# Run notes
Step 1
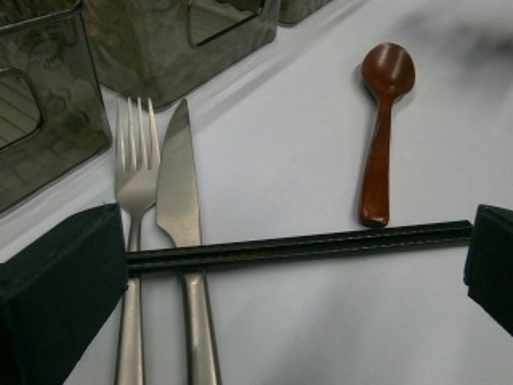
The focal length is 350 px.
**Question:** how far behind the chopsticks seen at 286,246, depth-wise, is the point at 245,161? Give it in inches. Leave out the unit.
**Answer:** 1.8

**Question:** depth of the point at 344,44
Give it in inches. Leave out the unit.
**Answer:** 12.5

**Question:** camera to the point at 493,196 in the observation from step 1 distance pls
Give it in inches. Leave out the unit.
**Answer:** 8.0

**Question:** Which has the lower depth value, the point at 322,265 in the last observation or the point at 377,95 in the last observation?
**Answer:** point at 322,265 in the last observation

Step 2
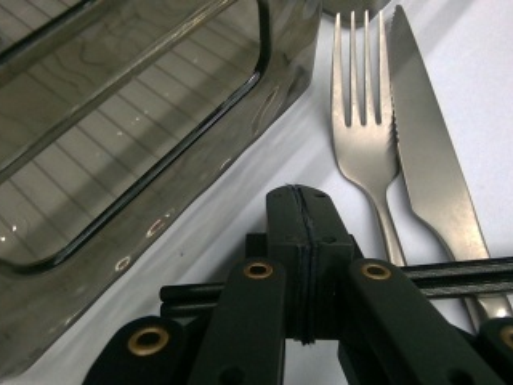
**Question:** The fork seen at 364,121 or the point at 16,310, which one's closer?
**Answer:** point at 16,310

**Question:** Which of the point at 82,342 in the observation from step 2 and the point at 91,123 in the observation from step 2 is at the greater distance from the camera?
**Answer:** point at 91,123 in the observation from step 2

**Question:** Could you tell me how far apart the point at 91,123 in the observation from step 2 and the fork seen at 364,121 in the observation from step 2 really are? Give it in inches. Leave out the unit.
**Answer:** 4.3

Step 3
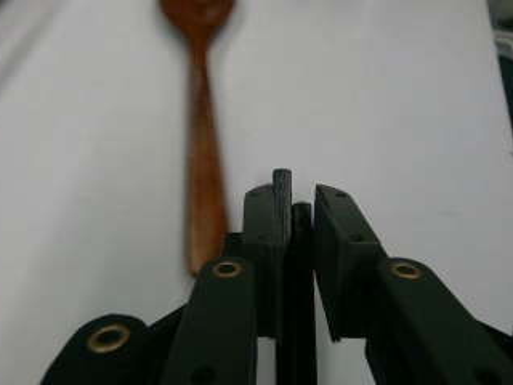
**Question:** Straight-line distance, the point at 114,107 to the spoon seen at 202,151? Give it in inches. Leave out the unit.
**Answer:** 2.0

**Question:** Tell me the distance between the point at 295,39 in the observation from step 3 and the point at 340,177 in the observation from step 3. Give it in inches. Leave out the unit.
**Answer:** 3.2

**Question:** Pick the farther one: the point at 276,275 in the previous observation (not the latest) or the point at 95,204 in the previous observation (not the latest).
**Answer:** point at 95,204 in the previous observation (not the latest)

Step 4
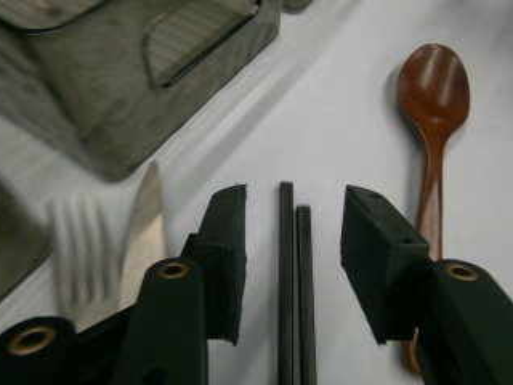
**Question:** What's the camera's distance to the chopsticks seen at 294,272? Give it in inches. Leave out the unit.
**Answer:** 5.8

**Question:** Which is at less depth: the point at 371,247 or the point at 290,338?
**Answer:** point at 371,247

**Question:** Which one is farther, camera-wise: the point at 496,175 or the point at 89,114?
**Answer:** point at 496,175

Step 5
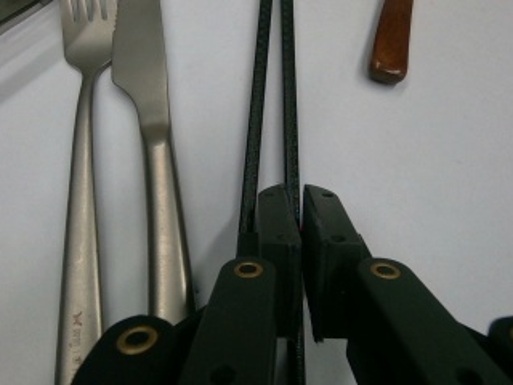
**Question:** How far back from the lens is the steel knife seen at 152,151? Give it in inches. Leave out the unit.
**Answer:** 4.8

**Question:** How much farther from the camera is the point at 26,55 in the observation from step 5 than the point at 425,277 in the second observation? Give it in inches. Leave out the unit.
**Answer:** 2.2

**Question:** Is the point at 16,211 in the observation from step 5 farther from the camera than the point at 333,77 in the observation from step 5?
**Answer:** No.

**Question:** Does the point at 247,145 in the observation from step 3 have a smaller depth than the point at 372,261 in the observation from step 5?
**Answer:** No.

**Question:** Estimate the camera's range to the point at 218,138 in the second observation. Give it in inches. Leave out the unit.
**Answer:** 4.4

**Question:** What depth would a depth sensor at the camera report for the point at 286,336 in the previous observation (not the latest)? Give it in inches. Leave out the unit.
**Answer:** 5.1

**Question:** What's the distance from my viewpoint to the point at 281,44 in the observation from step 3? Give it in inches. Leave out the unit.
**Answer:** 6.9

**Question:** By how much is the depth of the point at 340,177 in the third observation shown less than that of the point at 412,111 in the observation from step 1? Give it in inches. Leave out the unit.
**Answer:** 4.5

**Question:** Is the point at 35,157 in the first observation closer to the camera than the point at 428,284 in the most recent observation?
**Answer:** No.

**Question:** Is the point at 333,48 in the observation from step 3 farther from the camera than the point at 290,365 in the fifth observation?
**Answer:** Yes.

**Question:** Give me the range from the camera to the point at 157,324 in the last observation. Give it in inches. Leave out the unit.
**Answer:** 2.4

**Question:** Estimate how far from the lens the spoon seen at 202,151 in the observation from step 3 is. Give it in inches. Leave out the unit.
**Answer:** 5.4

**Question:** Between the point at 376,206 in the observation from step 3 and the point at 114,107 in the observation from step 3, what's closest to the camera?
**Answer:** point at 376,206 in the observation from step 3

